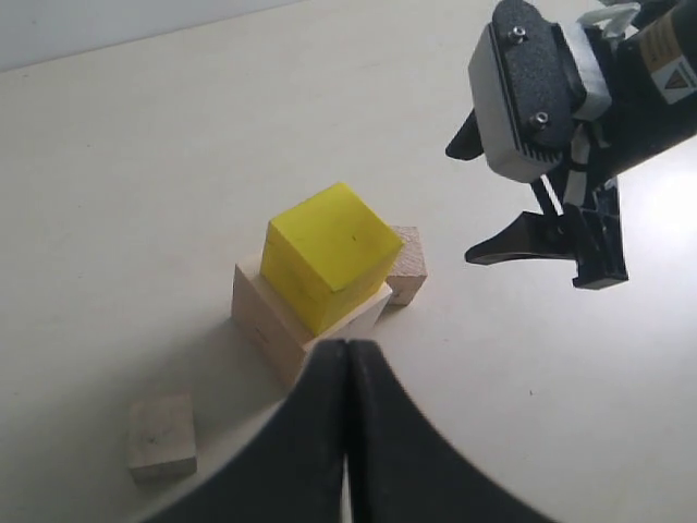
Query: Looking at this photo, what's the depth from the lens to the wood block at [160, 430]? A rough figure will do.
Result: 13 in.
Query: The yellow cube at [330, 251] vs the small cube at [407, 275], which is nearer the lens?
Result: The yellow cube.
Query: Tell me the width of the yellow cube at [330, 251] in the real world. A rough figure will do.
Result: 3 in.
